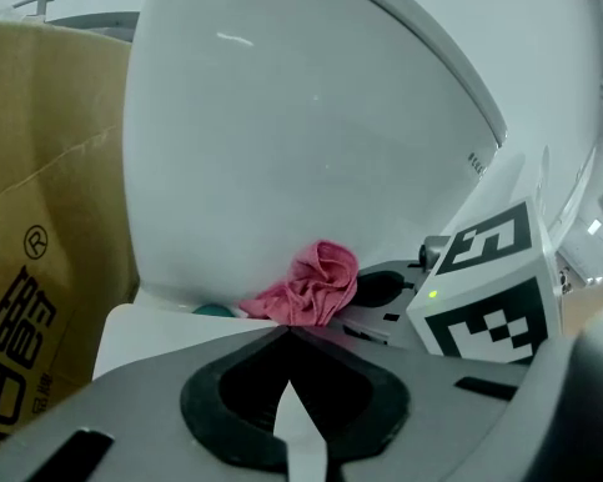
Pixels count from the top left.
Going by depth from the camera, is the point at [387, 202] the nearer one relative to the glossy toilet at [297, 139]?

no

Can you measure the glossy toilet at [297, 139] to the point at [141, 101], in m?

roughly 0.102 m

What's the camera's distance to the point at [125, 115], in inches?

roughly 3.0 in

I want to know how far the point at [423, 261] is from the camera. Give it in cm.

roughly 12.6 cm

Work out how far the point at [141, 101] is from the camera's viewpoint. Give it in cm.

roughly 7.3 cm

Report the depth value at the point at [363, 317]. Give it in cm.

roughly 13.9 cm

